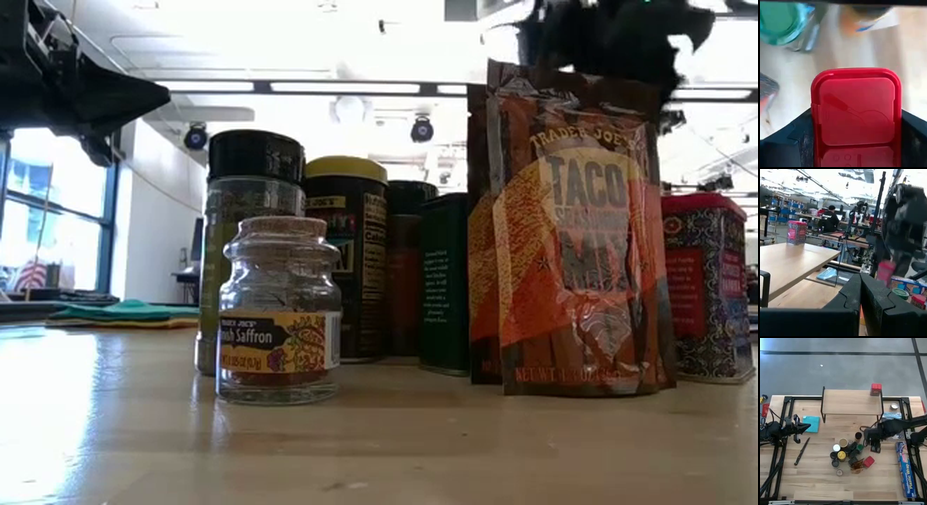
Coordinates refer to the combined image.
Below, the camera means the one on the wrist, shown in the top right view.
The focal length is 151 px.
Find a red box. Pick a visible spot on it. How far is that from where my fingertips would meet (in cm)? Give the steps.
Where the fingertips would meet: pixel (854, 109), depth ≈ 10.9 cm
Red box: pixel (856, 109), depth ≈ 7.6 cm
Forward = object depth - fingertip depth = 7.6 - 10.9 = -3.3 cm
Right of the fingertips ≈ -0.2 cm
Down from the fingertips ≈ -0.6 cm
Total distance = √(forward² + right² + down²) = √((-3.3)² + (-0.2)² + (-0.6)²) = 3.4 cm
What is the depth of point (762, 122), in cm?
23.2
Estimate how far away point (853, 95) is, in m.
0.076
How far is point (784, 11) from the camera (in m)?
0.111
